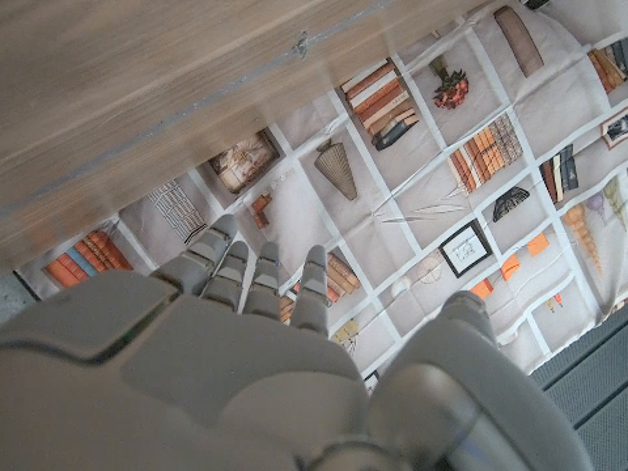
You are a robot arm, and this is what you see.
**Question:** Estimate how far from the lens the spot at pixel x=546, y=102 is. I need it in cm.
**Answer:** In this image, the depth of the spot at pixel x=546, y=102 is roughly 74.6 centimeters.

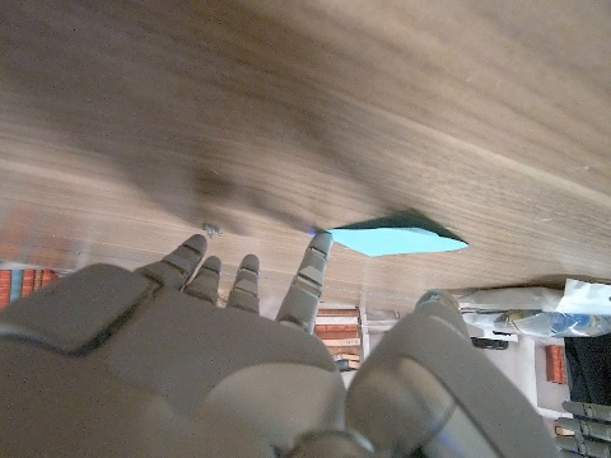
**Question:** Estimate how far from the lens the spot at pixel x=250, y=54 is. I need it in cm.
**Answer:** In this image, the depth of the spot at pixel x=250, y=54 is roughly 7.3 centimeters.

